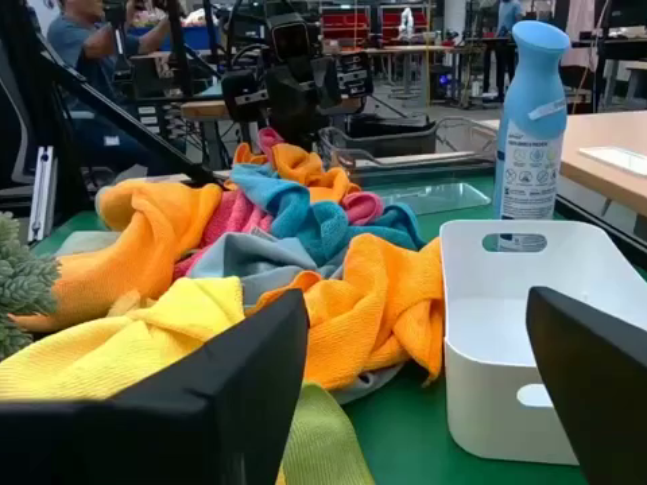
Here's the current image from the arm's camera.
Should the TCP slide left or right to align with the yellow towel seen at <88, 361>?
left
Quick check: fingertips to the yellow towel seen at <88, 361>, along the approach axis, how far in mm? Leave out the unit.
80
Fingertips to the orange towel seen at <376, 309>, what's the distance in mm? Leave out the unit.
201
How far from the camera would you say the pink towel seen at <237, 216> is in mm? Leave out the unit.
493
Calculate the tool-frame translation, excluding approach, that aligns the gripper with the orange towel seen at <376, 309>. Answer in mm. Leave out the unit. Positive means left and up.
[+9, -98]
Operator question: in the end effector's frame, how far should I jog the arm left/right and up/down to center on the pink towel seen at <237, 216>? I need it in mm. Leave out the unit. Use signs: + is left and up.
[+165, -92]
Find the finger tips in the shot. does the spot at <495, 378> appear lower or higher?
lower
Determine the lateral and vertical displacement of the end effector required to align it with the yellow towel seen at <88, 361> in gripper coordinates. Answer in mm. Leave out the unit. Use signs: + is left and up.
[+150, -74]
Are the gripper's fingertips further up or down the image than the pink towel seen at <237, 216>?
down
